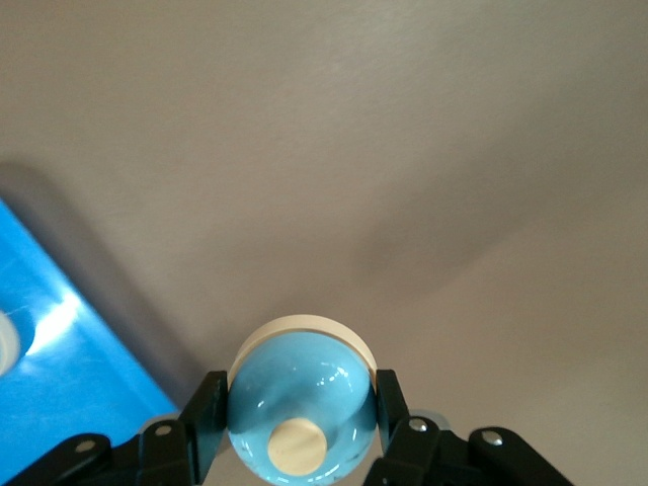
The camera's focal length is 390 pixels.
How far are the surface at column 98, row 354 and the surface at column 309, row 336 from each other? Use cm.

22.1

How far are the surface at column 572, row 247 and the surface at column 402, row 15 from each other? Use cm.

20.0

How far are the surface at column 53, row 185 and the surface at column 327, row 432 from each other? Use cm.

25.2

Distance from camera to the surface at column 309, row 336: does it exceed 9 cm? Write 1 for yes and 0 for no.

1

